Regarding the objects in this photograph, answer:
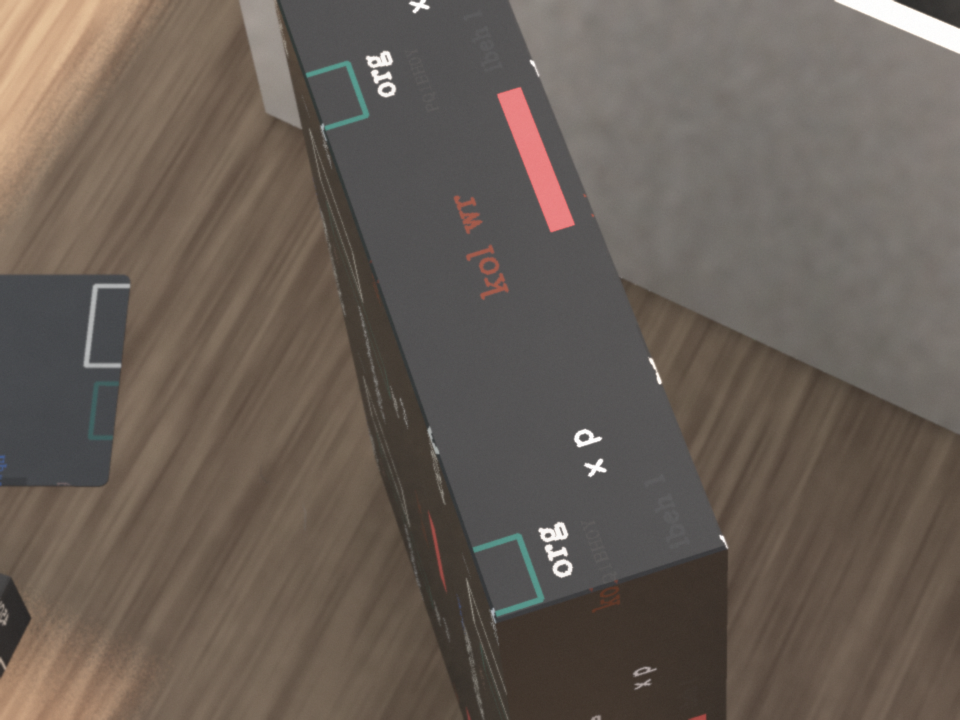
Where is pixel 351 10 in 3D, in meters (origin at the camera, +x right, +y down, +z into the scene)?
(-0.034, -0.092, 0.786)

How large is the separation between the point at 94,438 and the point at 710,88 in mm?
268

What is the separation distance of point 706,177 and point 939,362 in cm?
10.2

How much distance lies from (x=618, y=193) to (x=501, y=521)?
1.067ft

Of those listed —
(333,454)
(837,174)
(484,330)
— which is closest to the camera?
(484,330)

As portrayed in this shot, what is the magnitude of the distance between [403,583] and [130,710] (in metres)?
0.102

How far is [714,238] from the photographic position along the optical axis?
1009 mm

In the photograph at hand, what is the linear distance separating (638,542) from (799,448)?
1.106ft

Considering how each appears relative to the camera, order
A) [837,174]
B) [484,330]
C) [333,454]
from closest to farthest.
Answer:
[484,330] → [837,174] → [333,454]

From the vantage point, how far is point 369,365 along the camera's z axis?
893mm

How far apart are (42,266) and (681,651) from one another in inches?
16.40

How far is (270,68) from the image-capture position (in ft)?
3.550

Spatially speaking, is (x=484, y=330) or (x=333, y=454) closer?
(x=484, y=330)

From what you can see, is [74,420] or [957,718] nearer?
[957,718]

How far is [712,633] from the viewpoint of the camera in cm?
74.5

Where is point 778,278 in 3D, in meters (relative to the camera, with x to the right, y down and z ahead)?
(0.101, -0.028, 1.008)

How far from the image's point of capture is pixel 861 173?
0.924 metres

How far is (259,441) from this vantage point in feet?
3.446

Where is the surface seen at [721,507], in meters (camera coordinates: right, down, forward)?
(0.083, 0.051, 1.025)

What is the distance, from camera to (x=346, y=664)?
1007mm

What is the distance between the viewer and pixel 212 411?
1.057m

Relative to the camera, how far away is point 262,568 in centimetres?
102.6

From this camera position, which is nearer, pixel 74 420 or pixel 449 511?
pixel 449 511
